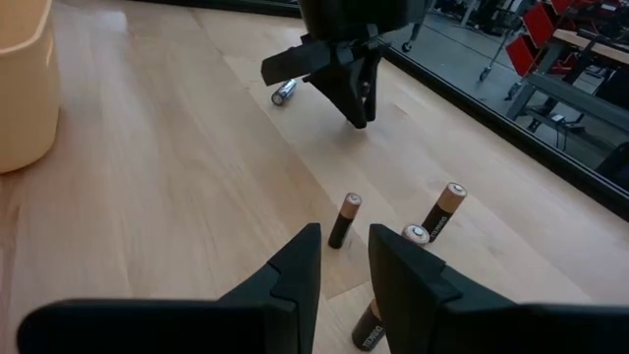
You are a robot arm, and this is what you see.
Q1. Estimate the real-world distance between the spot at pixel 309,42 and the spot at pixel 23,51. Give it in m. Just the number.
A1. 0.172

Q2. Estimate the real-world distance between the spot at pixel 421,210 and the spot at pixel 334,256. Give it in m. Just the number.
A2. 0.094

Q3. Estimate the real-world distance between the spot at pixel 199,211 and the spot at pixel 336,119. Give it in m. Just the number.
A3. 0.188

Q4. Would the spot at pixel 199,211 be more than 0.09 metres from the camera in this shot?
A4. Yes

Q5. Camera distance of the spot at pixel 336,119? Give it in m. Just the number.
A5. 0.342

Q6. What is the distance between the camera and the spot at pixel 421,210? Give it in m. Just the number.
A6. 0.256

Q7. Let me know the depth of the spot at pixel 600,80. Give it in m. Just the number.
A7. 2.242

